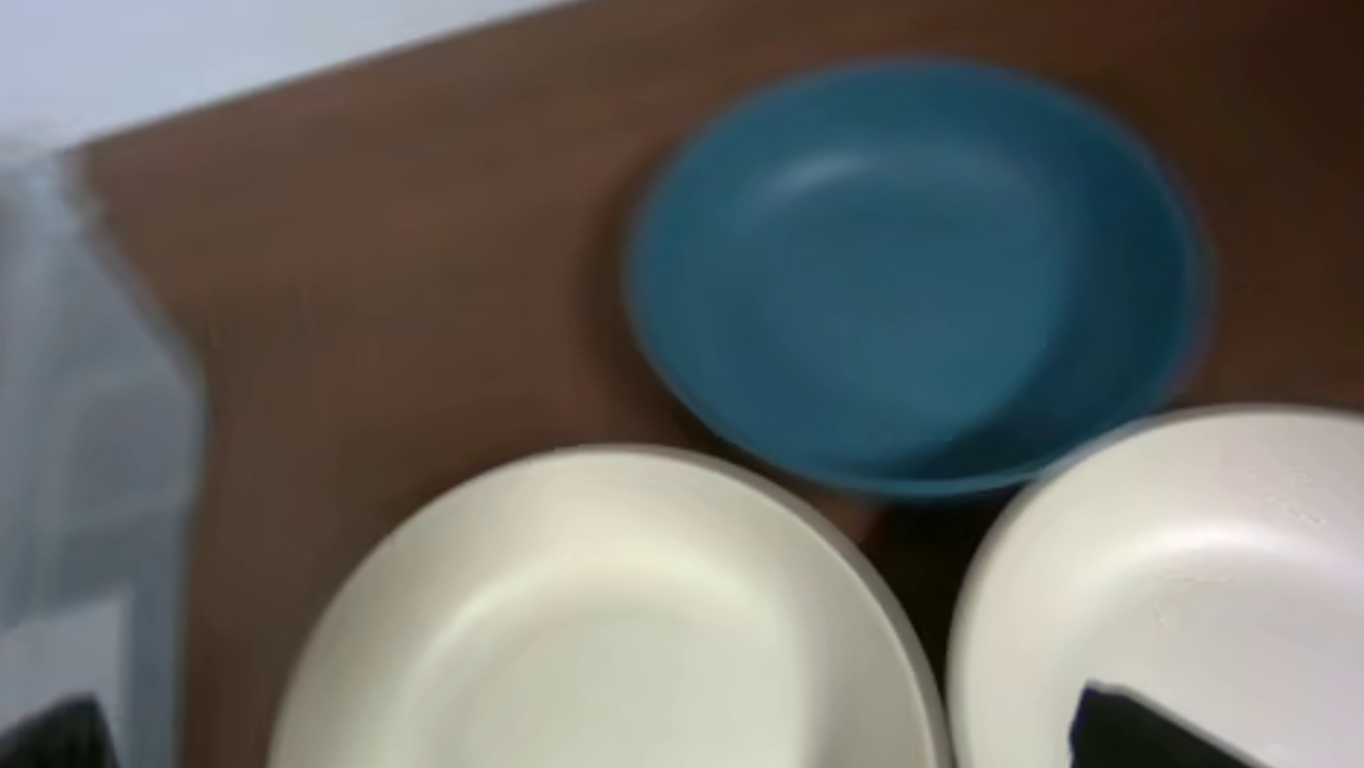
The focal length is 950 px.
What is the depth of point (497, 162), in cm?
48.6
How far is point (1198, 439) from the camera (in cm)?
30.1
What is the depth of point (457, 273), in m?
0.45
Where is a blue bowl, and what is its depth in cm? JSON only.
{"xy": [918, 275], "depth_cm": 40.3}
